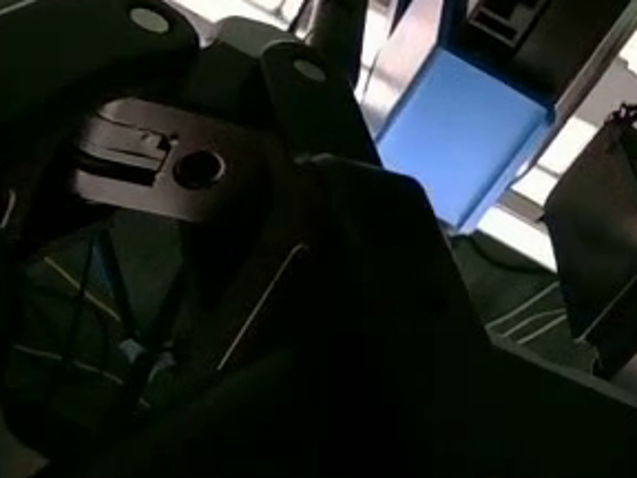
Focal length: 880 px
Am I right that pixel (x=585, y=109) is closer to the camera than pixel (x=419, y=107), or not? (yes/no)
=> no
Am I right that pixel (x=529, y=319) is closer to the camera than pixel (x=589, y=295), or not? (yes/no)
=> no
Am I right that pixel (x=153, y=111) is closer to the camera than pixel (x=85, y=262), or not? (yes/no)
=> yes
